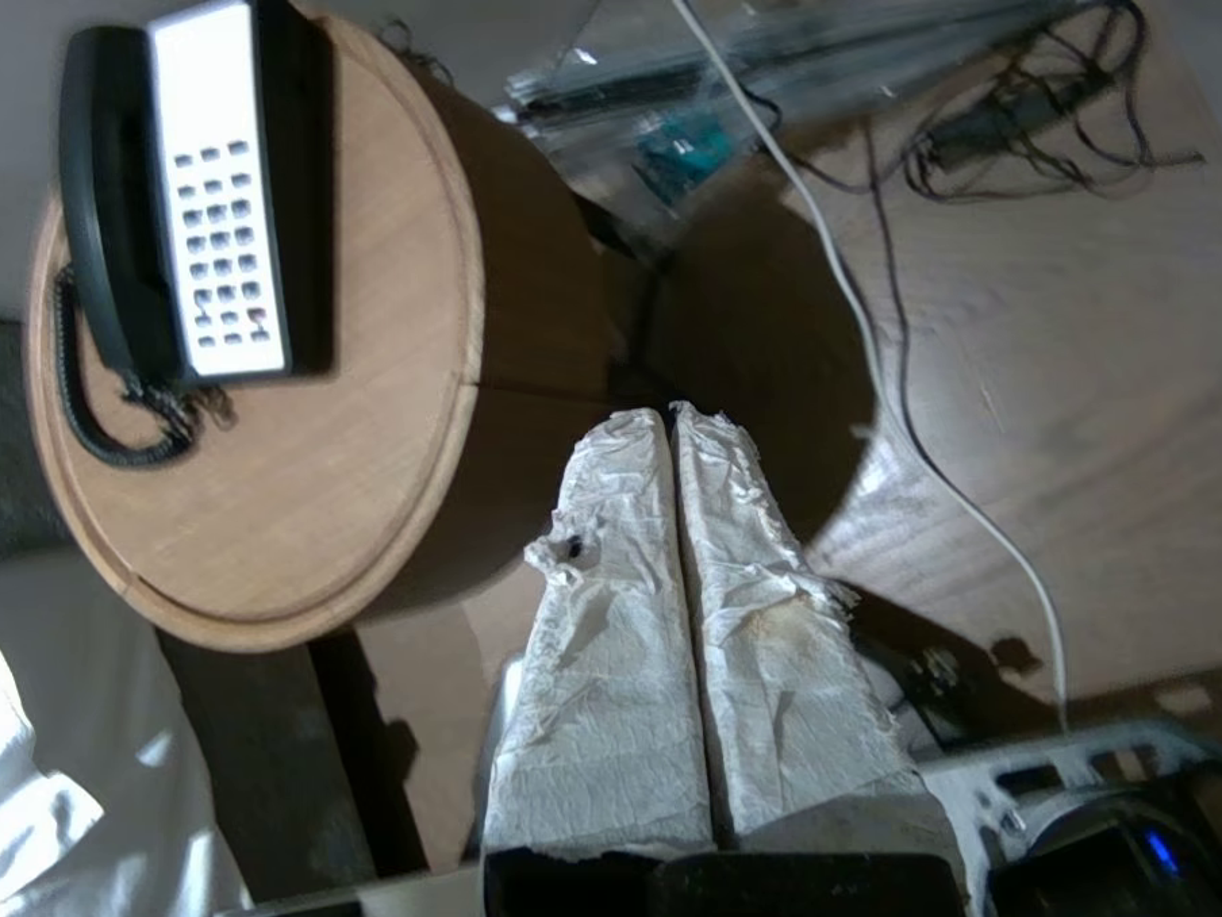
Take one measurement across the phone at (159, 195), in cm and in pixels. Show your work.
Actual size ≈ 16.8 cm
Endpoints: (63, 197), (333, 193)
Apparent size = √((333 − 63)² + (197 − 193)²) = 270 px
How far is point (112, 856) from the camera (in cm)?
86.1
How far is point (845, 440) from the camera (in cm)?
94.7
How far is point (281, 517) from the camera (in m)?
0.550
